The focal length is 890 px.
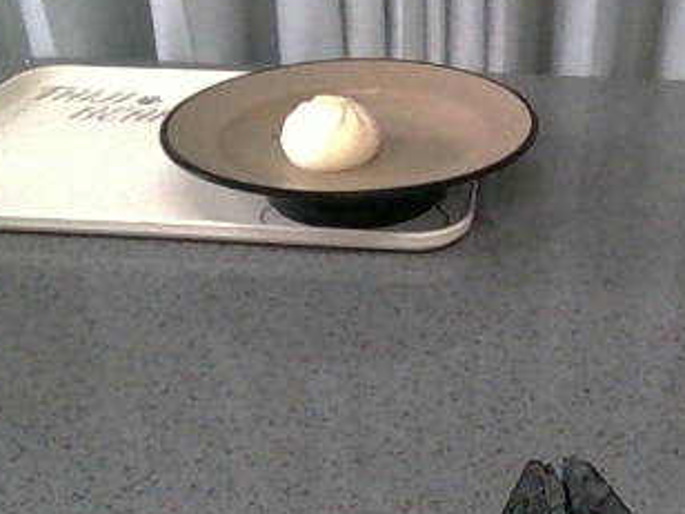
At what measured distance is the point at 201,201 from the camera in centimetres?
56.1

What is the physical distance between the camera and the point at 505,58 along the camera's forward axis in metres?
0.79

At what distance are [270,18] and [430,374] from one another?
1.700ft

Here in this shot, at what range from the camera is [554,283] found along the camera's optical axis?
18.32 inches

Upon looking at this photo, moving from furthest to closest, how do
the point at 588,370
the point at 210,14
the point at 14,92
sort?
the point at 210,14
the point at 14,92
the point at 588,370

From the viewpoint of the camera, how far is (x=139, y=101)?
0.74 m

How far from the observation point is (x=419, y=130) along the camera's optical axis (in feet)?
1.94

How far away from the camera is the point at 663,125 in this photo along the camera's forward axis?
669 millimetres

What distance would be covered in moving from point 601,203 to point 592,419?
8.62 inches

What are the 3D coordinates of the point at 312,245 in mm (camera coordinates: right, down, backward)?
(-16, -6, -510)

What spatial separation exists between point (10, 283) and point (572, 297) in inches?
11.70

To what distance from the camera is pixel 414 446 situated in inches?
14.14

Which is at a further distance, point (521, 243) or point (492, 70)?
point (492, 70)

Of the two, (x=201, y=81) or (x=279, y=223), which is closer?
(x=279, y=223)

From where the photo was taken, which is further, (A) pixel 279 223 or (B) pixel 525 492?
(A) pixel 279 223

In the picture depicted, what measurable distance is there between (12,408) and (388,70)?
1.156 feet

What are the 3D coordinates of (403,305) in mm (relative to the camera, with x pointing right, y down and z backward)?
(32, 25, -452)

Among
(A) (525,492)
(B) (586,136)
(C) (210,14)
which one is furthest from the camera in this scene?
(C) (210,14)

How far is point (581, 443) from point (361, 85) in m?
0.35

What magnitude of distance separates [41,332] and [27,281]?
55 mm

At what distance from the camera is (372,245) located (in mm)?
498

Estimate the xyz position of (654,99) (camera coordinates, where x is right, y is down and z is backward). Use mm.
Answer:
(263, -134, -722)

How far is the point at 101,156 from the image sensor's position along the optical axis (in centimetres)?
63.7
